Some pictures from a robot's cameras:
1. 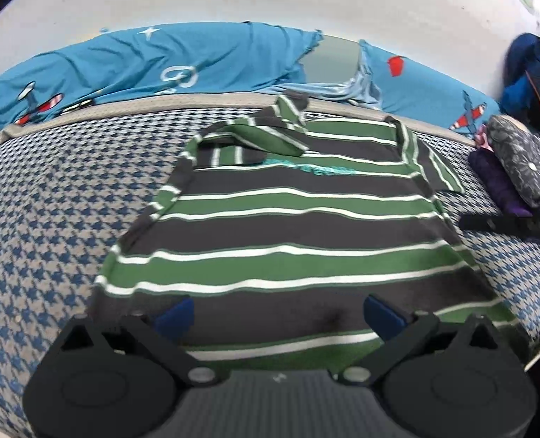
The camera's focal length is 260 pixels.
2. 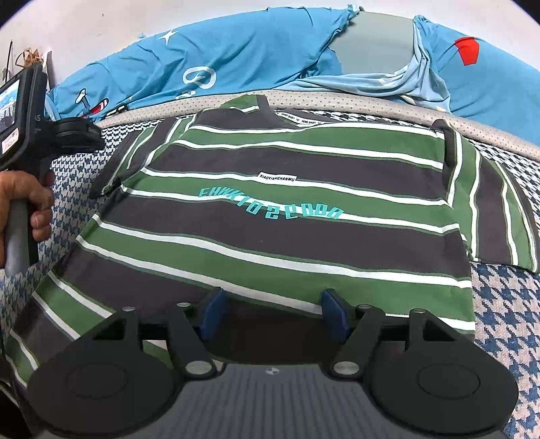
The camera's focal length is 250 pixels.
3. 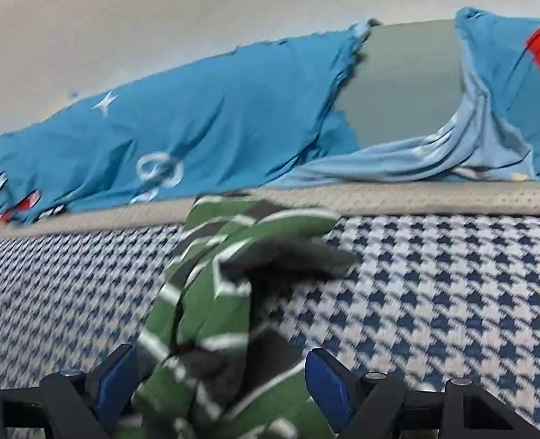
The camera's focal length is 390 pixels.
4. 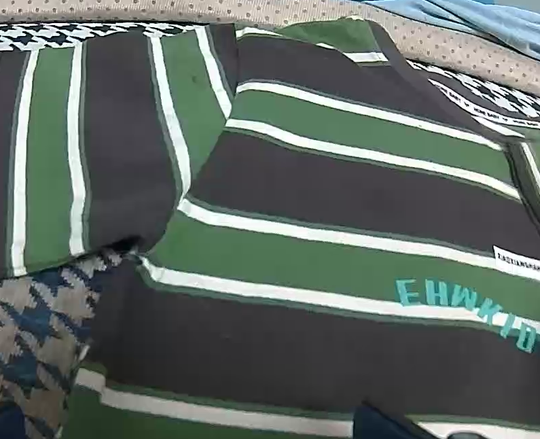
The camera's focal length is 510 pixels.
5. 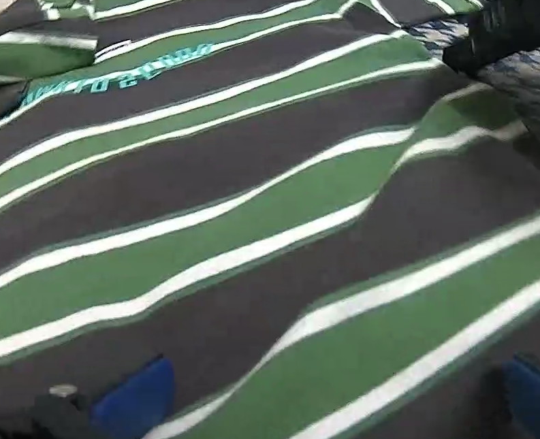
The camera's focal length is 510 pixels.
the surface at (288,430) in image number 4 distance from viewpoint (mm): 165
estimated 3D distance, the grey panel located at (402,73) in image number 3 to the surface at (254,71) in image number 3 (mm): 157
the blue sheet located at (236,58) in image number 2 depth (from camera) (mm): 350
